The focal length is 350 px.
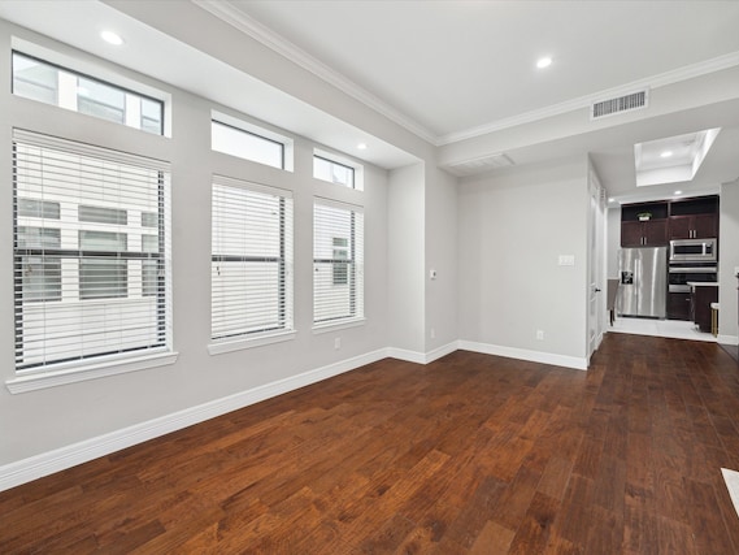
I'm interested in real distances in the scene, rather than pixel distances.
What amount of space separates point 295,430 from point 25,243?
216 centimetres

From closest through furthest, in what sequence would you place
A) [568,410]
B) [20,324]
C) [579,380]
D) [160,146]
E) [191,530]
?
[191,530] < [20,324] < [160,146] < [568,410] < [579,380]

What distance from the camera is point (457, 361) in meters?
4.70

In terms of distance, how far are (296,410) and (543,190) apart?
409 centimetres

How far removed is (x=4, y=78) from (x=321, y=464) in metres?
2.98

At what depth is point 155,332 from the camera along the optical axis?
2.57 meters

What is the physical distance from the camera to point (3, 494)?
1843 millimetres

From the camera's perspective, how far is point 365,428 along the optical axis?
2.76m

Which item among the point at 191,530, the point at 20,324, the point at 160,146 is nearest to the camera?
the point at 191,530

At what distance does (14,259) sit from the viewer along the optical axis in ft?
6.35

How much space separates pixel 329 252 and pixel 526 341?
298 centimetres

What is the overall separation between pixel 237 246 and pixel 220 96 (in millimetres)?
1233

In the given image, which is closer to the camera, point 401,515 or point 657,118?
point 401,515

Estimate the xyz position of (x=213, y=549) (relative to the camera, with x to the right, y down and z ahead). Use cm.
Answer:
(-71, 122, 152)

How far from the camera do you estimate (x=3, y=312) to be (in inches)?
74.2

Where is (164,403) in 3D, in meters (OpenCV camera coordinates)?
(-1.58, 0.96, 2.57)

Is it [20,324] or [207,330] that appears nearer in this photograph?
[20,324]

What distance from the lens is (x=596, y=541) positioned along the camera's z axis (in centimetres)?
165

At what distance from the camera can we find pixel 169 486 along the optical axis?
76.9 inches

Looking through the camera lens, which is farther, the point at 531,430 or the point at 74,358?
the point at 531,430

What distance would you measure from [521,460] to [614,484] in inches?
19.4

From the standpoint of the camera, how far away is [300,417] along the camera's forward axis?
2.92 m

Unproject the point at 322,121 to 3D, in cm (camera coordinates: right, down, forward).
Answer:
(-46, -149, 327)
